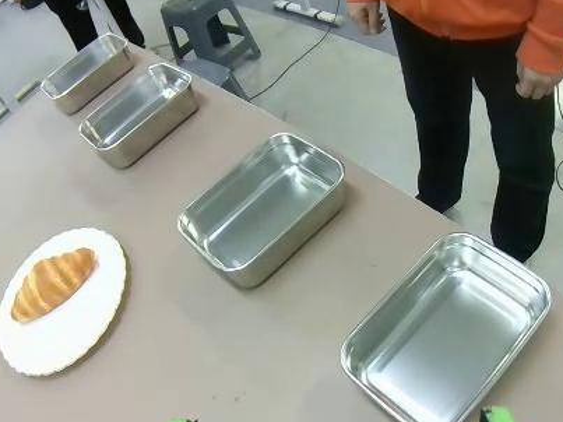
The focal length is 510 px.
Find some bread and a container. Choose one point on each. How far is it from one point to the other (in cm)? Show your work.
Bread: pixel (53, 278), depth: about 61.0 cm
Container: pixel (432, 348), depth: about 48.9 cm
Offset in the image plane: about 46.7 cm
Depth offset = 61.0 - 48.9 = 12.1 cm
Distance = sqrt(offset in the image plane^2 + depth offset^2) = sqrt(46.7^2 + 12.1^2) = 48.2 cm
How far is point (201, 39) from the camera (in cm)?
212.8
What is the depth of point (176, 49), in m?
2.426
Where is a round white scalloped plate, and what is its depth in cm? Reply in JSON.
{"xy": [41, 347], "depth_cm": 59.1}
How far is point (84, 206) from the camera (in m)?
0.715
